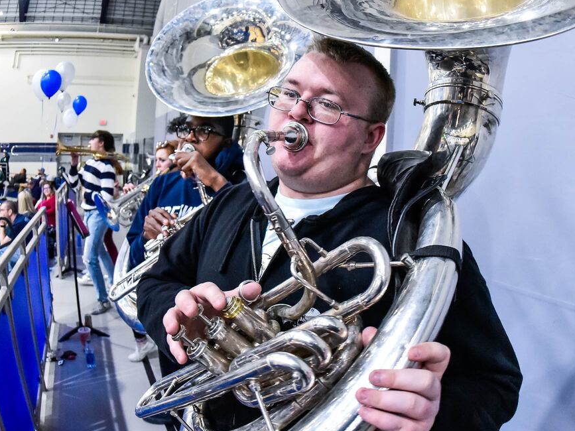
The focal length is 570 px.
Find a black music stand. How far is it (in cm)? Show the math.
Location: (73, 266)
Edges: (71, 200), (79, 329)
Size in the image = sqrt((79 - 71)^2 + (329 - 200)^2) = 129 px
True size: about 109.6 cm
Depth = focal length * true size / size in the image = 570 * 109.6 / 129 = 484.3 cm
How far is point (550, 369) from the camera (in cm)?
225.8
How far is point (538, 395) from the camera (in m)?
2.286
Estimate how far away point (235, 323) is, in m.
1.147
